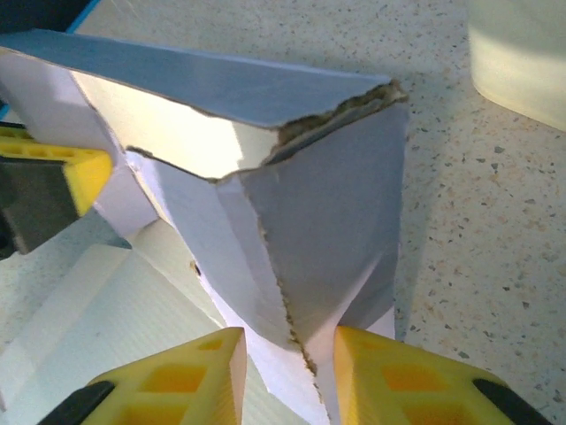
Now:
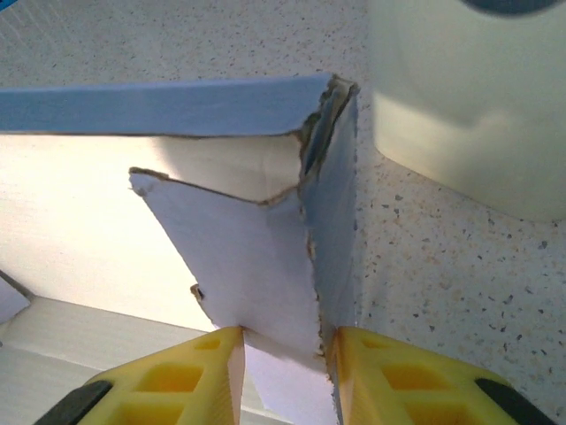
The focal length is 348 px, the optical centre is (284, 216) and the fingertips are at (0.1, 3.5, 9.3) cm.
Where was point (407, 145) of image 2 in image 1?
[516, 87]
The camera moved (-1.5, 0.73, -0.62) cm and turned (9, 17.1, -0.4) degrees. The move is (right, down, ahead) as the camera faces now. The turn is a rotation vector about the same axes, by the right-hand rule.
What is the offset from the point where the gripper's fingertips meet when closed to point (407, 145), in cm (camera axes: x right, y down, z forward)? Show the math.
In image 1: (516, 87)
Lens distortion: small
Corrected for the turn = (516, 87) rotated by (-9, -17.1, 0.4) degrees = (382, 160)
Shift in x = 382 - 407 = -25 px
Pixels from centre = 382 - 284 = 98 px
Depth = (focal length × move right - pixels from centre × move ahead) / shift = (348 × (-1.5) - 98 × (-0.62)) / (-25) = (-522 - (-60.76)) / (-25) = -461.24 / (-25) = 18.4 cm
Right of the camera = (x - centre x) × depth / focal length = (407 - 284) × 18.4 / 348 = 6.5 cm
Down from the camera = (y - centre y) × depth / focal length = (145 - 216) × 18.4 / 348 = -3.8 cm
Offset = (right, down, depth) - fingertips = (6.5, -3.8, 18.4) - (0.1, 3.5, 9.3) = (6.4, -7.3, 9.1) cm
Would the fingertips close on that exact spot? no
